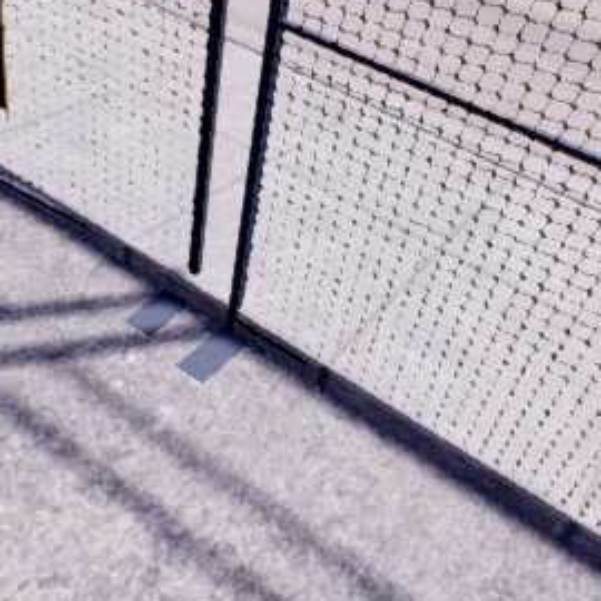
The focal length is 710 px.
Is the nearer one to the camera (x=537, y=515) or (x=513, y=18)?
(x=537, y=515)

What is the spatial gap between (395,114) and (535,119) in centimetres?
180

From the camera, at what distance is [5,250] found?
3.79 m

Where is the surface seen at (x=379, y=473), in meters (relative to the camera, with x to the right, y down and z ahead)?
(0.35, 0.74, 3.13)

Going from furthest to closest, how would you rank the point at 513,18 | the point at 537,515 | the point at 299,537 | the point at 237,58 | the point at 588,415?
the point at 513,18 > the point at 237,58 > the point at 588,415 > the point at 537,515 > the point at 299,537

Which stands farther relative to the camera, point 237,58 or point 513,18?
point 513,18

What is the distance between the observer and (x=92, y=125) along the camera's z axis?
4.54 meters

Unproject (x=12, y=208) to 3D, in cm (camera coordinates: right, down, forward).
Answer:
(-160, -53, 405)

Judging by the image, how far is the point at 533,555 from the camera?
9.65 ft

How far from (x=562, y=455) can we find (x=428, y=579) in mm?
855

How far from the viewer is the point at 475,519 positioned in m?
3.03

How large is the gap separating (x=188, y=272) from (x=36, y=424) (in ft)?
3.40

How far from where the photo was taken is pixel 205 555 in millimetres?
2743

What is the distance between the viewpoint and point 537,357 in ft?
11.8

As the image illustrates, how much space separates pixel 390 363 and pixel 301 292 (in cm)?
61

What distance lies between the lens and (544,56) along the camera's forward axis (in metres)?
7.64

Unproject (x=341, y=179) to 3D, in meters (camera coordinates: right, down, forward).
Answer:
(0.28, -0.80, 4.56)

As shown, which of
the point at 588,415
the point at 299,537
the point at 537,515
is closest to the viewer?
the point at 299,537

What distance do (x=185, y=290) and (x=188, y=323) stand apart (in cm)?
18

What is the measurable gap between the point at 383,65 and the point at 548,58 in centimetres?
608

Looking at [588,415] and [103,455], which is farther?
[588,415]

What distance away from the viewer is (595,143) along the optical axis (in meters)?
6.21

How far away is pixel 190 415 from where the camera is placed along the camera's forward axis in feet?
10.5
